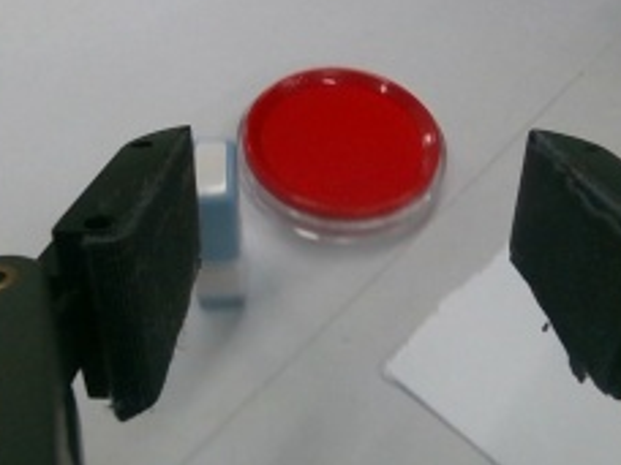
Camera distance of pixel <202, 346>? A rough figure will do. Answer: about 19 centimetres
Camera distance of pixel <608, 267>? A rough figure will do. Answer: about 9 centimetres
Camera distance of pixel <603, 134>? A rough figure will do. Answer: about 25 centimetres
